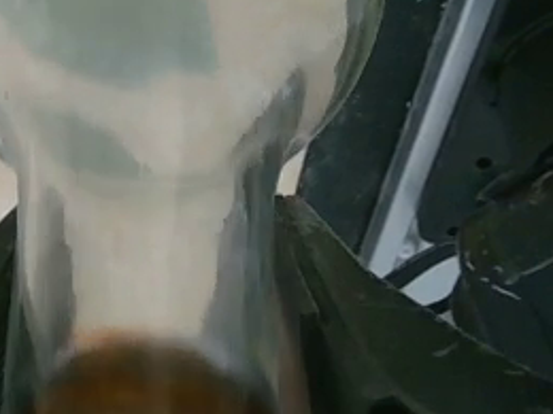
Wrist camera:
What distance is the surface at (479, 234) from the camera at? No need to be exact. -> 26 cm
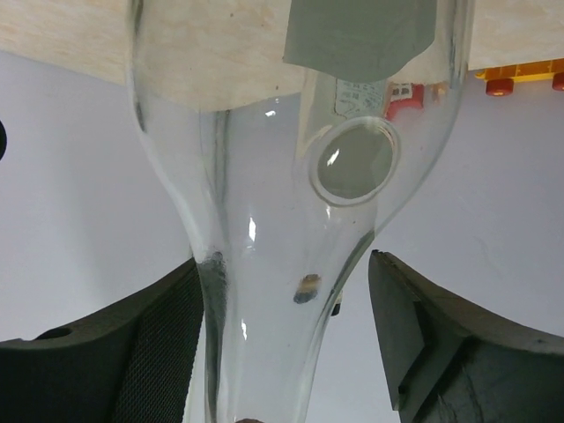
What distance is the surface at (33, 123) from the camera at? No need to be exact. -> 60 cm
